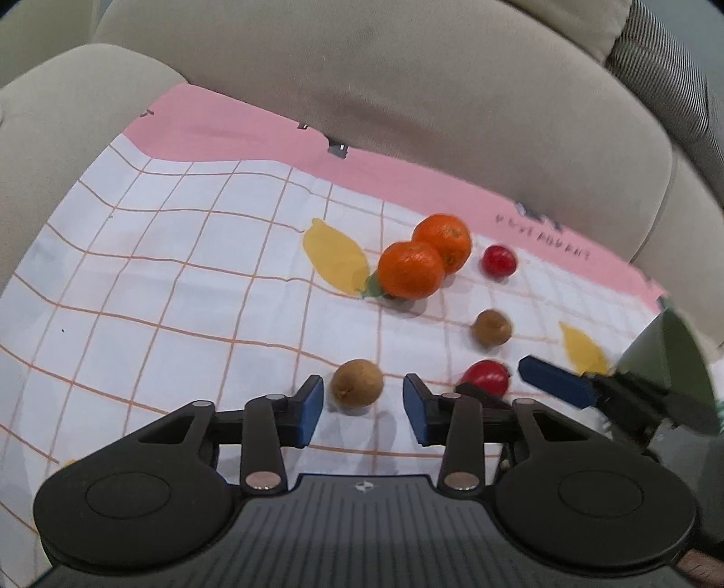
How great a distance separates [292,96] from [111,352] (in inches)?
13.39

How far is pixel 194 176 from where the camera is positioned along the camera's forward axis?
251 millimetres

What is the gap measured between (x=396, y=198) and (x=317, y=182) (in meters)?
0.076

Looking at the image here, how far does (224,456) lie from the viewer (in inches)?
5.38

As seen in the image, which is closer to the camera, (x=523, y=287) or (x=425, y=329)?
(x=425, y=329)

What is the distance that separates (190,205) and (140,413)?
161 millimetres

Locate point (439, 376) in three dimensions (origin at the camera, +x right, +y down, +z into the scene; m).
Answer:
(0.048, 0.047, 0.205)

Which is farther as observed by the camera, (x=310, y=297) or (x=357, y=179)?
(x=357, y=179)

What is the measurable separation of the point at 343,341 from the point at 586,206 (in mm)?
446

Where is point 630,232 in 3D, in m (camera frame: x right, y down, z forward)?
(0.462, -0.121, 0.440)

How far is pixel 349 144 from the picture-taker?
38.0cm

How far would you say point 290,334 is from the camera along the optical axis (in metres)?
0.189

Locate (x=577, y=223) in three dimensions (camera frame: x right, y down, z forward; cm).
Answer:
(32.7, -12.0, 43.3)

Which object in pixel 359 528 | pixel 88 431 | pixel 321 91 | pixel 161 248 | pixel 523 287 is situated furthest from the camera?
pixel 321 91

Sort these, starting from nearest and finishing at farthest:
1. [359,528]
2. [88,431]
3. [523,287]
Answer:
[359,528]
[88,431]
[523,287]

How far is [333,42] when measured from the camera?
30.7 centimetres

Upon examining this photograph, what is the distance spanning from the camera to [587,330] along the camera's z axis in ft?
0.953

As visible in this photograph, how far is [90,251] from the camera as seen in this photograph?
0.193 meters

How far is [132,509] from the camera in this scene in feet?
0.140

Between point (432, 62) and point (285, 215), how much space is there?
0.273m

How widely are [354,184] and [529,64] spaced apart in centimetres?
30.2

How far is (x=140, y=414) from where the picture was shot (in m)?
0.140

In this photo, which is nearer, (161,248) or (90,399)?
(90,399)
